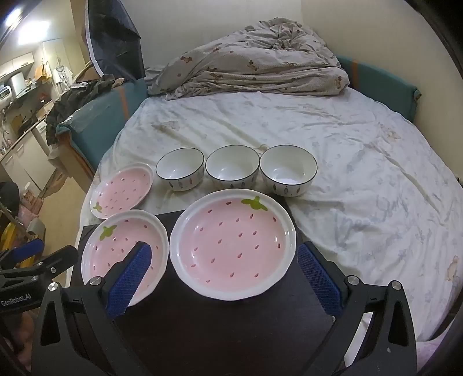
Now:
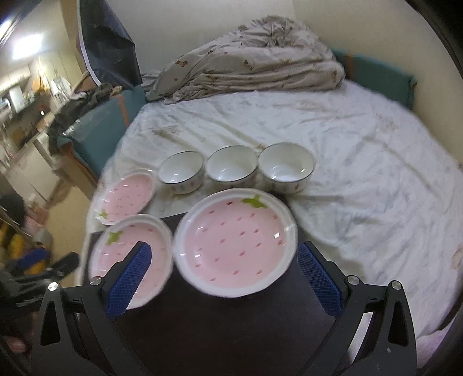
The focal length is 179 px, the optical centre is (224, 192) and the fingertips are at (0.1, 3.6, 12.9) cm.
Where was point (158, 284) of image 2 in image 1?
[151, 284]
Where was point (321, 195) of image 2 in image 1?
[322, 200]
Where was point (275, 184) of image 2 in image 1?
[276, 187]
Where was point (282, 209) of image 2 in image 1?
[282, 212]
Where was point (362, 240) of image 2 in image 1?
[361, 248]
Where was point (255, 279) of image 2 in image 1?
[252, 283]
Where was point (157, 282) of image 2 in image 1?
[151, 281]
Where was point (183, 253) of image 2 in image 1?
[178, 252]
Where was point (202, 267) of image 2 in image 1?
[198, 268]
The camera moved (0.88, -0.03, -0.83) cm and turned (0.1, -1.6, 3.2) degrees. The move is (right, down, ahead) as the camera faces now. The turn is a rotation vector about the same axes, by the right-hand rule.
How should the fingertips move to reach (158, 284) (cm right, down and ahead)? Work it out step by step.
In image 1: (151, 284)
Lens distortion: too large to triangulate
Depth by eye ≈ 24.6 cm
Right of the camera ≈ -10.7 cm
Down from the camera ≈ 14.8 cm
From the fingertips = (right, down, depth) - fingertips = (-10.7, 14.8, 24.6) - (0.1, 3.6, 12.9) = (-10.8, 11.2, 11.7) cm
If I closed now, would that point be between the fingertips? no
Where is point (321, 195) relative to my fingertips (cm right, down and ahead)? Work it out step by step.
In image 1: (322, 200)
Lens distortion: too large to triangulate
Depth by eye ≈ 30.0 cm
Right of the camera ≈ 18.3 cm
Down from the camera ≈ 0.4 cm
From the fingertips = (right, down, depth) - fingertips = (18.3, 0.4, 30.0) - (0.1, 3.6, 12.9) = (18.2, -3.2, 17.1) cm
If I closed now, would that point be between the fingertips? no
